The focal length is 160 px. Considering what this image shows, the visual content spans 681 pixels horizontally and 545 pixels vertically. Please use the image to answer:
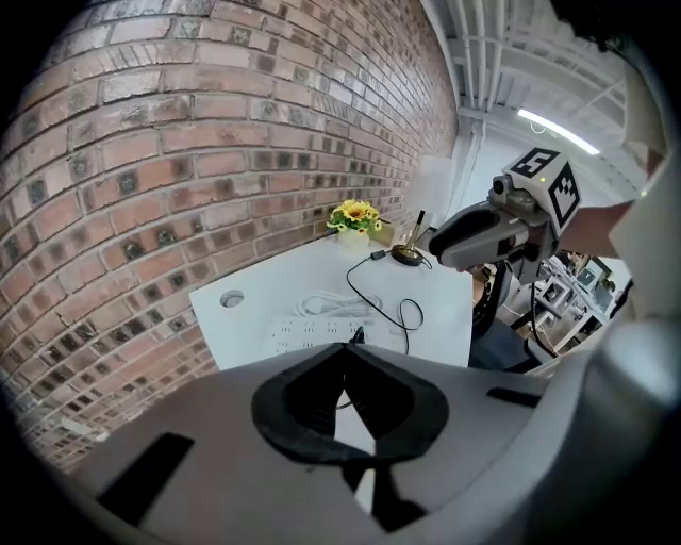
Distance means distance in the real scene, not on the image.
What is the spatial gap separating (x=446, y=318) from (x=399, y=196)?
3.508 feet

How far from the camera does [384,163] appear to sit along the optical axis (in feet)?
2.537

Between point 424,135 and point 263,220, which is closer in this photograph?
point 263,220

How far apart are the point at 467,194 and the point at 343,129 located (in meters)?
3.466

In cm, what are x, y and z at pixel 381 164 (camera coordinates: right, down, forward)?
(21.8, -54.5, 75.4)

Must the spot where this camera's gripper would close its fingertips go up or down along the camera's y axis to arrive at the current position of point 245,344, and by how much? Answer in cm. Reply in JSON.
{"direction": "down", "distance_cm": 9.2}

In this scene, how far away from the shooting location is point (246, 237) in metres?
0.403

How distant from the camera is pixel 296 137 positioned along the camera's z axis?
14.35 inches

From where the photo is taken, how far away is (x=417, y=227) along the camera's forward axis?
0.547 meters

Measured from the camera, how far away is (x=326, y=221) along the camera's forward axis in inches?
25.25

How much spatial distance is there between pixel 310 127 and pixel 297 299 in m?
0.485

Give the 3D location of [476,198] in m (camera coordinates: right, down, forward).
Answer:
(2.718, -1.376, 2.504)

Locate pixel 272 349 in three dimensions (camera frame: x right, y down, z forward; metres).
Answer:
(-0.119, 0.146, 0.254)

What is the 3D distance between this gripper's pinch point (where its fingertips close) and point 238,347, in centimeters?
26.0

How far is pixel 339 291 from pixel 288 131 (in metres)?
0.449

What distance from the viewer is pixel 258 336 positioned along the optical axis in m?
0.277

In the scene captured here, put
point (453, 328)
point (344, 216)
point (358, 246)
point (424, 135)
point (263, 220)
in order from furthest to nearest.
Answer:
1. point (424, 135)
2. point (358, 246)
3. point (344, 216)
4. point (263, 220)
5. point (453, 328)

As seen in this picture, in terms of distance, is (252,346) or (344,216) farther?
(344,216)

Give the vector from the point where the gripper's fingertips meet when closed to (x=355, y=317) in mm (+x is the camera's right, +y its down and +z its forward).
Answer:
(23, 49, 204)

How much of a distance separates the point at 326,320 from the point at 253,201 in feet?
1.137

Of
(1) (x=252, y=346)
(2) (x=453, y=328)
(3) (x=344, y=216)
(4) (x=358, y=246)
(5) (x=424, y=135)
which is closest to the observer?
(1) (x=252, y=346)

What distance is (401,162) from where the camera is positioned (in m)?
0.925

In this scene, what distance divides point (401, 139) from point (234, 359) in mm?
1222

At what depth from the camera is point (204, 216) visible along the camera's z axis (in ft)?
0.954

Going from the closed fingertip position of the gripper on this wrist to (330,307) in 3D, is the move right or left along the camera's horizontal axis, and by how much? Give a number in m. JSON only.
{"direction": "left", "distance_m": 0.030}

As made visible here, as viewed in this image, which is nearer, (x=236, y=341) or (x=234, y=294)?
(x=236, y=341)

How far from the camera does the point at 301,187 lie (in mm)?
468
